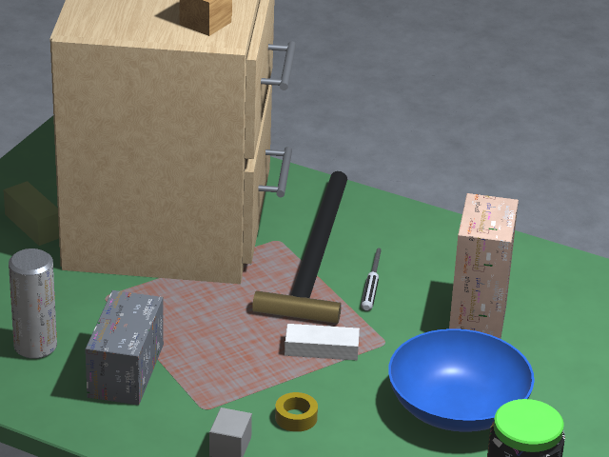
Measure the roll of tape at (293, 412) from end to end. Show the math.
True span ≈ 4.9 cm
Opposite edges: (275, 412), (317, 412)
Span in pixels = 317 - 275 = 42 px
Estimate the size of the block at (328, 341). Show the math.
True span ≈ 8.9 cm
Opposite edges: (286, 339), (358, 344)
Span in pixels = sqrt((358 - 286)^2 + (344 - 339)^2) = 72 px
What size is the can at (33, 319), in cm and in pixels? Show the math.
True span ≈ 14.0 cm
Opposite edges: (29, 248), (36, 358)
Span in pixels = sqrt((36 - 29)^2 + (358 - 248)^2) = 110 px
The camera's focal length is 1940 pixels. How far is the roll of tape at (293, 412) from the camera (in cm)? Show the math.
Depth = focal length * true span / span in pixels = 1940 * 4.9 / 42 = 226.3 cm
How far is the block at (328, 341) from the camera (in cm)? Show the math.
Depth = focal length * true span / span in pixels = 1940 * 8.9 / 72 = 239.8 cm
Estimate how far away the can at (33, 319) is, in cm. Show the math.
Depth = focal length * true span / span in pixels = 1940 * 14.0 / 110 = 246.9 cm
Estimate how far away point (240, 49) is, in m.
2.348
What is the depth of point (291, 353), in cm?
240.4
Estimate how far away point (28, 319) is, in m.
2.347
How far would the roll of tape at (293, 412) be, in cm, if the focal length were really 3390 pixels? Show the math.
Depth = focal length * true span / span in pixels = 3390 * 4.9 / 42 = 395.5 cm
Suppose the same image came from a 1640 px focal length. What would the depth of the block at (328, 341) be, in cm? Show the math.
Depth = focal length * true span / span in pixels = 1640 * 8.9 / 72 = 202.7 cm
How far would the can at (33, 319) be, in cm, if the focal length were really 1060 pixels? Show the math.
Depth = focal length * true span / span in pixels = 1060 * 14.0 / 110 = 134.9 cm
